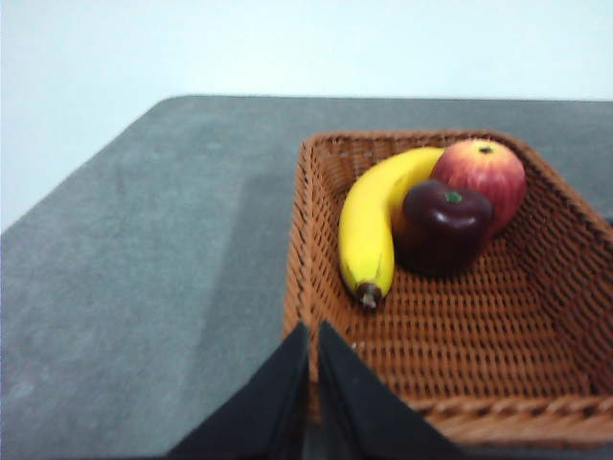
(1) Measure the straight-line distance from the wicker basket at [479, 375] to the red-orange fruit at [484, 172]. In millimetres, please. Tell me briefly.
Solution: 139 mm or so.
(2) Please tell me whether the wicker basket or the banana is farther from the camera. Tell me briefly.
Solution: The banana is more distant.
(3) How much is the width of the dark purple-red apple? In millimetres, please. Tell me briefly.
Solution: The dark purple-red apple: about 54 mm.
